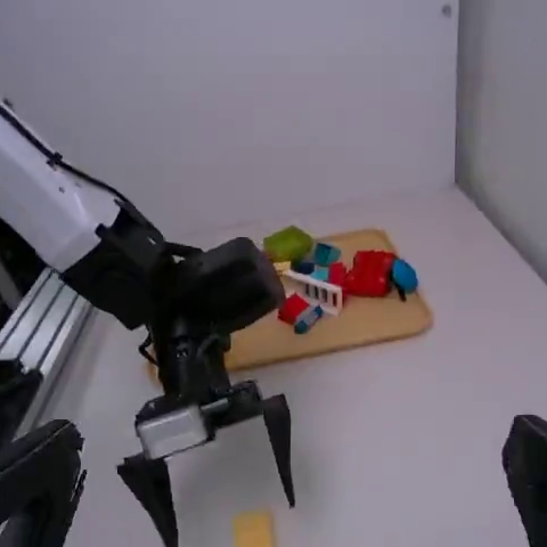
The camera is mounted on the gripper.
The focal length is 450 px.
The sideways and vertical offset from the gripper's axis to the pale yellow block at x=251, y=527 is 1.5 inches to the left and 12.2 inches down.
Along the gripper's pointing direction, the pale yellow block at x=251, y=527 lies ahead of the fingertips by 7.7 inches.
